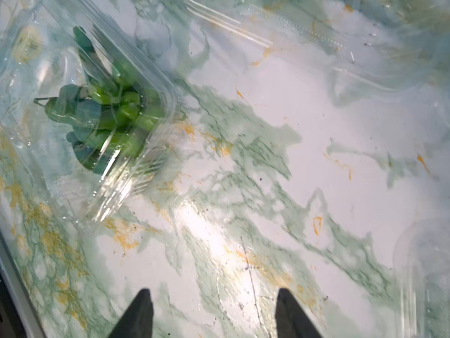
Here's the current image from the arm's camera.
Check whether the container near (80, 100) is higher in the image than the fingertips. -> Yes.
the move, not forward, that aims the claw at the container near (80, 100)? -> Left 0.112 metres, then up 0.014 metres.
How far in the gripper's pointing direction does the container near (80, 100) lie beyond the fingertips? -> ~0.173 metres.
